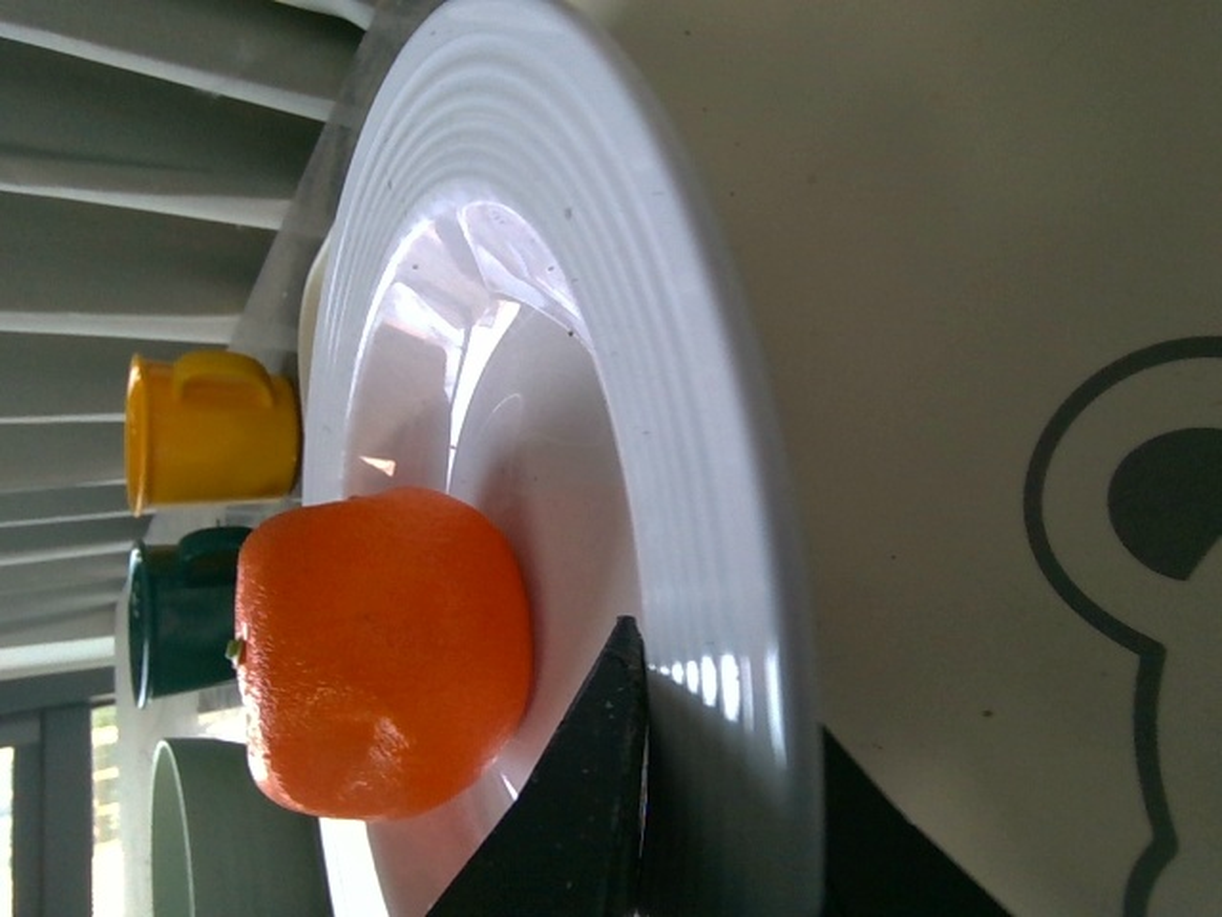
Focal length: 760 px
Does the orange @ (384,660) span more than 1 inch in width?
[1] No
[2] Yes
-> [2] Yes
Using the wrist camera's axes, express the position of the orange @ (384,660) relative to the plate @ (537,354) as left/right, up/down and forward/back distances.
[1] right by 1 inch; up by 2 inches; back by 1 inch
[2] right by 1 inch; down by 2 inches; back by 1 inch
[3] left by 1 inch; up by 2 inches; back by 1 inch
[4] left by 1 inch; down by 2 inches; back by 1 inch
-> [4] left by 1 inch; down by 2 inches; back by 1 inch
